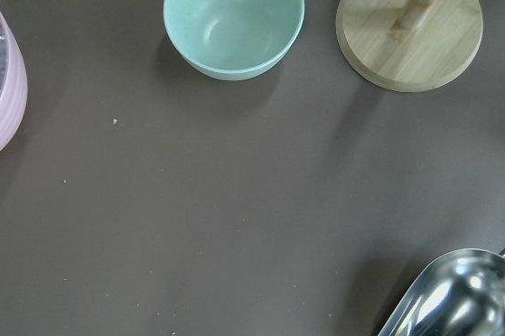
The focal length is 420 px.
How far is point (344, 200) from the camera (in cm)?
42.0
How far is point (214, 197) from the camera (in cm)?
42.7
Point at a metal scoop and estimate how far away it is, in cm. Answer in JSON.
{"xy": [453, 321], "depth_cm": 37.6}
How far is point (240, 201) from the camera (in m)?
0.425
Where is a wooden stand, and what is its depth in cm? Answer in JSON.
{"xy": [406, 45], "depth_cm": 42.9}
